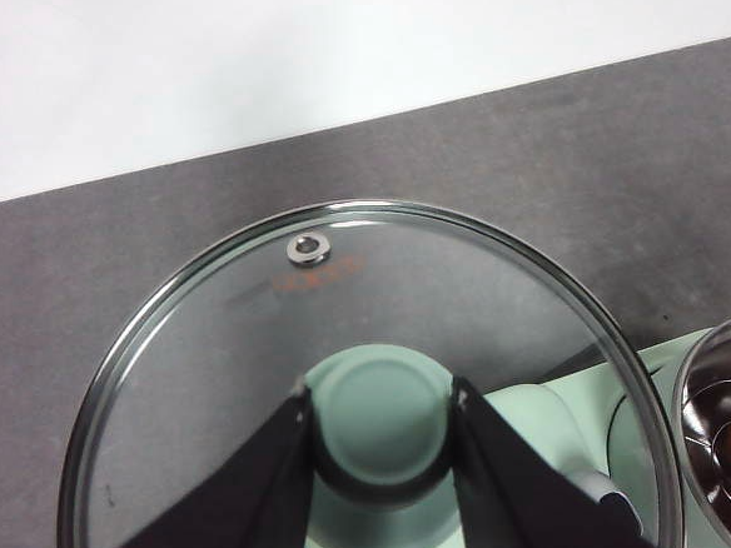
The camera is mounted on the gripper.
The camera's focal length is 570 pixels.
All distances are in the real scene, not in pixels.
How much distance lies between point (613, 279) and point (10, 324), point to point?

50.5 cm.

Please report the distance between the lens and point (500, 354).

41.1 cm.

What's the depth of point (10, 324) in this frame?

46.5 cm.

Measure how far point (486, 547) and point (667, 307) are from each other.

46.1 cm.

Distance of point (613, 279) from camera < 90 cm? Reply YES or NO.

YES.

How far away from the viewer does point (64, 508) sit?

14.5 cm.

